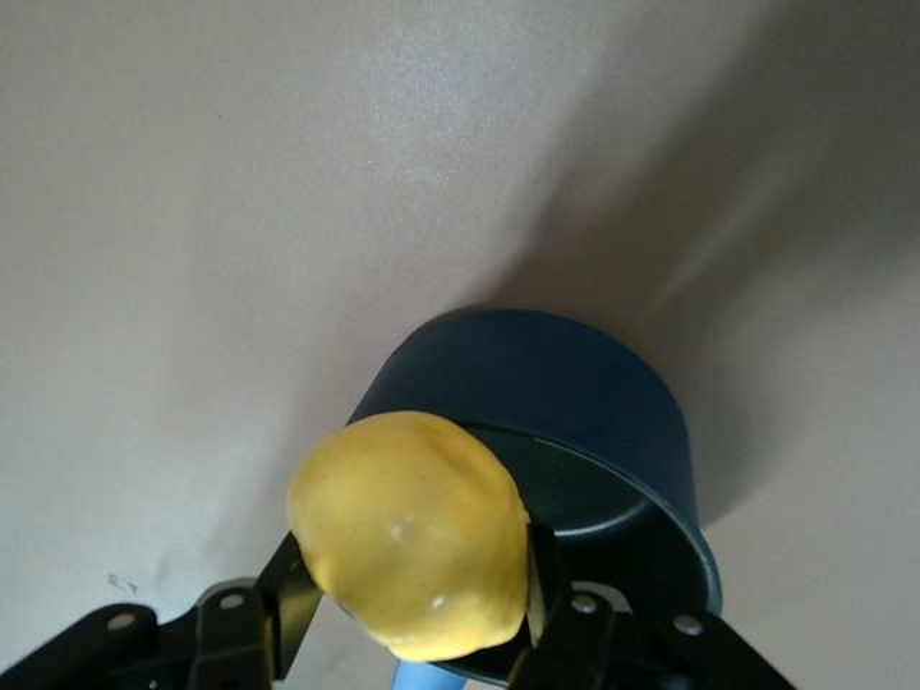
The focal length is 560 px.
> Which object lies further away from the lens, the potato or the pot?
pot
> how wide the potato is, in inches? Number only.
2.0
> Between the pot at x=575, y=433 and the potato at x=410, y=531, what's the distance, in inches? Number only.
3.2
